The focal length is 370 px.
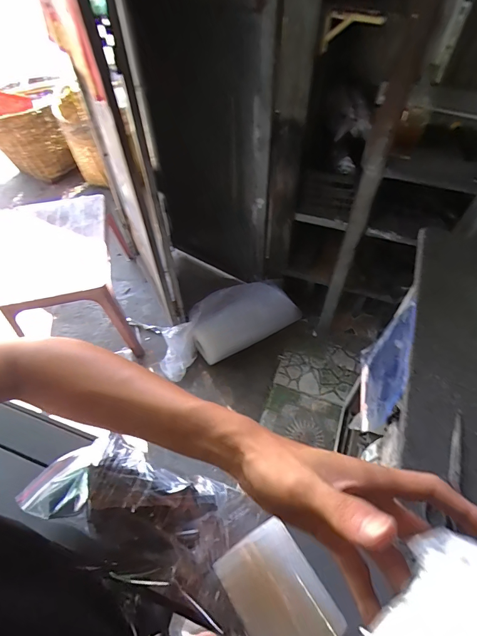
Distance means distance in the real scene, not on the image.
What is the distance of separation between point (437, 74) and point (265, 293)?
3.343 feet

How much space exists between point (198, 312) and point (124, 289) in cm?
54.1

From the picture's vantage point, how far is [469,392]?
574mm

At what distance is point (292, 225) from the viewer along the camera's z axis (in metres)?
1.674

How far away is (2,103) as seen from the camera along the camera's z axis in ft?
5.323

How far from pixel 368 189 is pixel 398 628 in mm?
1197

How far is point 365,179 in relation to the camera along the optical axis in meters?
1.139

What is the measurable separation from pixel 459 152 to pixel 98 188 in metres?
1.823

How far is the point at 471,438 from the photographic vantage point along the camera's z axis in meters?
0.531

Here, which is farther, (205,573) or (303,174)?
(303,174)

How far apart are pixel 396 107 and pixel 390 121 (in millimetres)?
41

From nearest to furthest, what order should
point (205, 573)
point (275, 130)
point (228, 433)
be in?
point (228, 433) → point (205, 573) → point (275, 130)

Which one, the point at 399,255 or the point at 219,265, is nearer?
the point at 399,255

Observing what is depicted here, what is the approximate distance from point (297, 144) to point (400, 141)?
453mm

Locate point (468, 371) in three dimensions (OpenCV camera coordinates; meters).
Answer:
(0.374, 0.087, 0.595)

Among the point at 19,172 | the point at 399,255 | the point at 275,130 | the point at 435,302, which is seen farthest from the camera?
the point at 19,172

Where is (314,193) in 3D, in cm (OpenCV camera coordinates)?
(31.7, -51.8, 152.5)

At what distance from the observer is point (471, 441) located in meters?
0.529

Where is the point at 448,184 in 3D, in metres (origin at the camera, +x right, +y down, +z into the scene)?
(0.654, -0.414, 1.138)

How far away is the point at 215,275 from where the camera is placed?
7.162 ft

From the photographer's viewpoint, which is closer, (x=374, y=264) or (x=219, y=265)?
(x=374, y=264)

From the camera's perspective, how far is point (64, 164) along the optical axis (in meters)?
2.132

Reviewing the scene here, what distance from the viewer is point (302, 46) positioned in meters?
1.131
